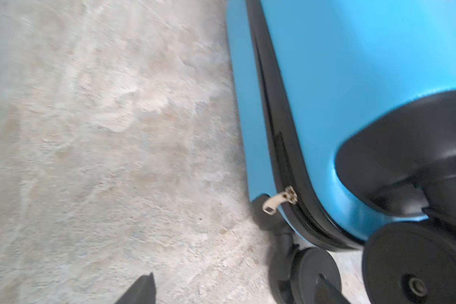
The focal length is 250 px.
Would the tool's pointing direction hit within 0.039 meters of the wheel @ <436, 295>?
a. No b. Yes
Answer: a.
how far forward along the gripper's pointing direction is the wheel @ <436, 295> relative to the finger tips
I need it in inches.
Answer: 0.4 inches.
